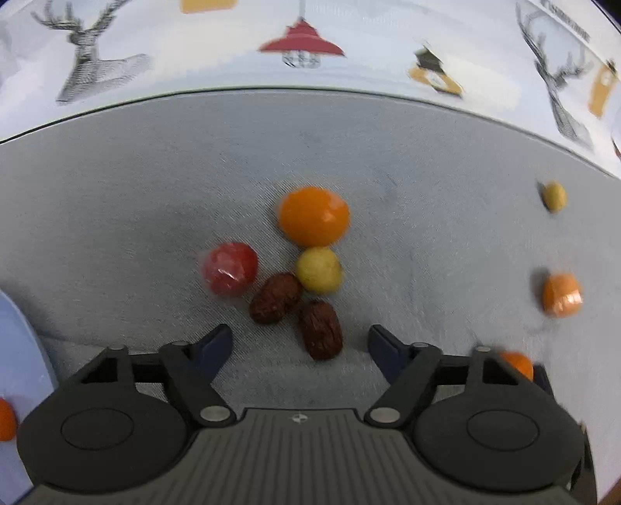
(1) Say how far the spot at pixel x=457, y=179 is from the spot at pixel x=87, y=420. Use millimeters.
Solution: 255 mm
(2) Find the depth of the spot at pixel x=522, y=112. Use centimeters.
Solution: 23.9 cm
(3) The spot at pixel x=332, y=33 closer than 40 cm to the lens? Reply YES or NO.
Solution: YES
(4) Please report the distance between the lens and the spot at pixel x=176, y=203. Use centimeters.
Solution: 17.9 cm
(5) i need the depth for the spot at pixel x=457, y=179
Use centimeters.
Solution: 20.1 cm
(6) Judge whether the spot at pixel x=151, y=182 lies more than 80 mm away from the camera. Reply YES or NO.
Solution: YES
